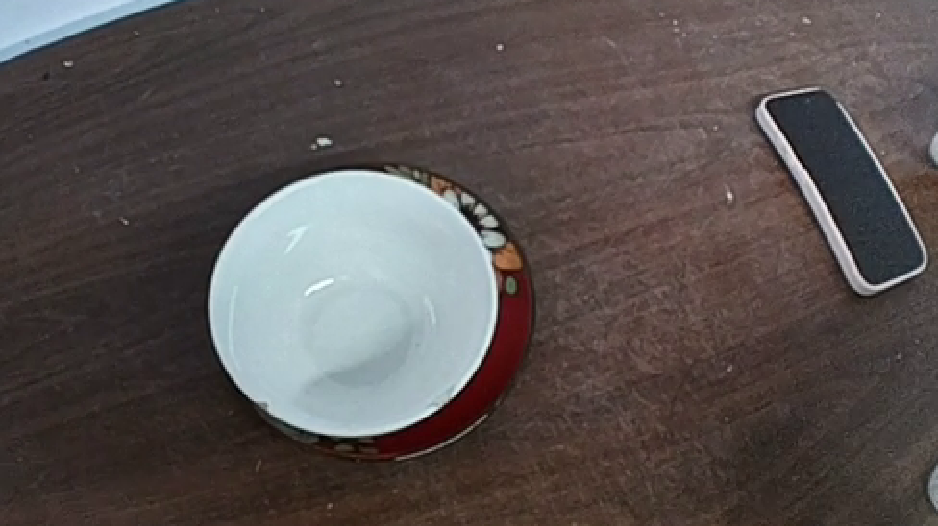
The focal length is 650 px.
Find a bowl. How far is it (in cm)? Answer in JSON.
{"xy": [352, 286], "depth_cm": 30.5}
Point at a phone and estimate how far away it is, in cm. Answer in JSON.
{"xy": [852, 198], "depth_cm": 35.1}
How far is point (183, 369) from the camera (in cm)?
31.8
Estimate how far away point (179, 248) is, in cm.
34.9
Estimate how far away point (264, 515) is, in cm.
28.6
